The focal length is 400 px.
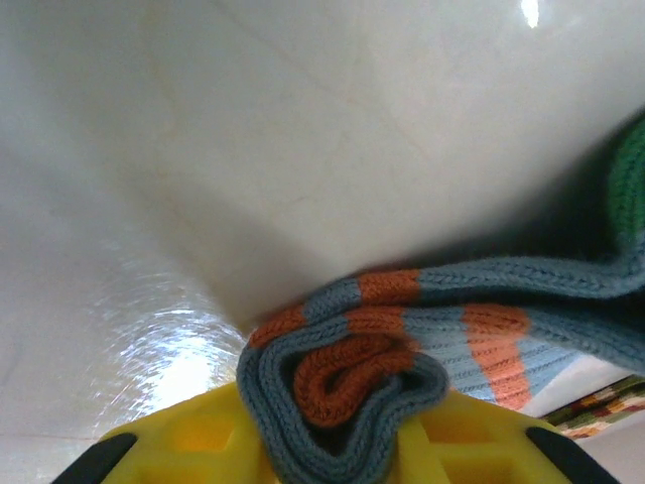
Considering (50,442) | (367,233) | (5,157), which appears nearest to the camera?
(5,157)

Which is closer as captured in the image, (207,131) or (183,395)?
(207,131)

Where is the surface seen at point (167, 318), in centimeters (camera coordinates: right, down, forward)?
(-2.7, 1.3, 6.8)

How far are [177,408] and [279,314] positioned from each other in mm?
25

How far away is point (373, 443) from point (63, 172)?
0.059 m

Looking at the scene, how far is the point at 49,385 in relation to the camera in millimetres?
73

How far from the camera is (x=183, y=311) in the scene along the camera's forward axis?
6.8 centimetres

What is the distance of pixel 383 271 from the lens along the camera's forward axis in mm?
72

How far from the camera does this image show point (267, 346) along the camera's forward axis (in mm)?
70

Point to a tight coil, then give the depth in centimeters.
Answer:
[348,398], 6.9 centimeters

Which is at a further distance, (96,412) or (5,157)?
(96,412)

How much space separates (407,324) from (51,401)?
70 mm

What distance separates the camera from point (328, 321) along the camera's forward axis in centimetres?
7.0

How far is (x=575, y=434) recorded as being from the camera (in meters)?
0.269

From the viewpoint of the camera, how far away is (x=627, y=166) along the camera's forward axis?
0.222 feet

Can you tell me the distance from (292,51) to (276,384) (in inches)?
2.15

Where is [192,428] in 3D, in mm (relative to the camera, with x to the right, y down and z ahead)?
(-23, 34, 71)

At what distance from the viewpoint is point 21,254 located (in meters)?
0.051
